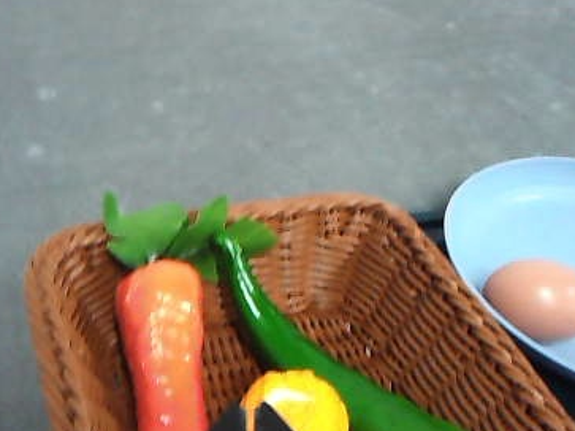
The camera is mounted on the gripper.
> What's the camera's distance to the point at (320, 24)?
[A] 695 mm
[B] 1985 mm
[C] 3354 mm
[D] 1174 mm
[A]
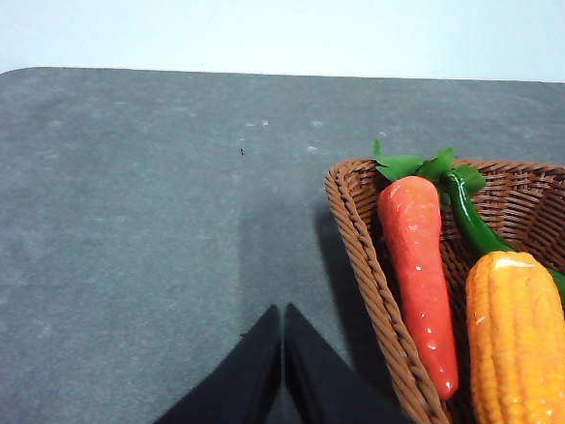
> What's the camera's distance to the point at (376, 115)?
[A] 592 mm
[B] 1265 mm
[A]
